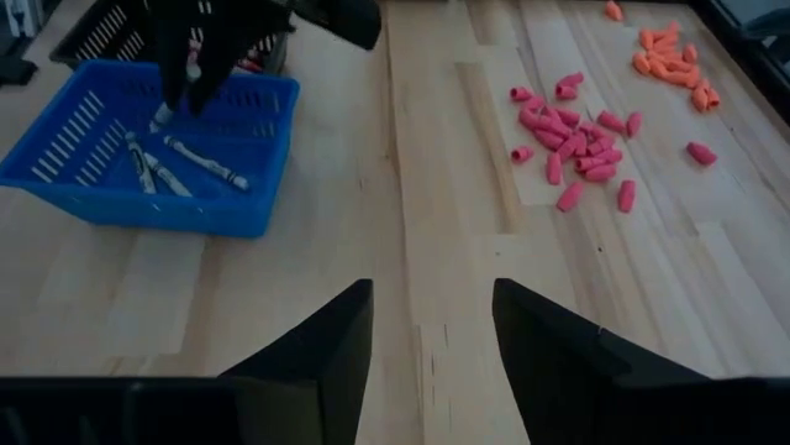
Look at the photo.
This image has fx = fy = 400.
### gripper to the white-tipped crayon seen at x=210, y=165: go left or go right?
left

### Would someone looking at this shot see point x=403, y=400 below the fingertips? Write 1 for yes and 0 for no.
1

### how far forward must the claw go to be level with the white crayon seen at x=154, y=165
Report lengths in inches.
7.6 in

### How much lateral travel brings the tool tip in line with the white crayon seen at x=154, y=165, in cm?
left 19.1 cm

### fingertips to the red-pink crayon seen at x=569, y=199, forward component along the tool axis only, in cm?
20.4 cm

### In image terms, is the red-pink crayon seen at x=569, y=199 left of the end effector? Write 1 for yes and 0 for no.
0

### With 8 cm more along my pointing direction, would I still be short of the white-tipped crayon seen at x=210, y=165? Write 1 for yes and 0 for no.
1

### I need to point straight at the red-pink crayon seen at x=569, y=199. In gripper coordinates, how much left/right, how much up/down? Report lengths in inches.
right 4.8 in, then down 1.4 in

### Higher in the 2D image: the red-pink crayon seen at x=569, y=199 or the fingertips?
the red-pink crayon seen at x=569, y=199

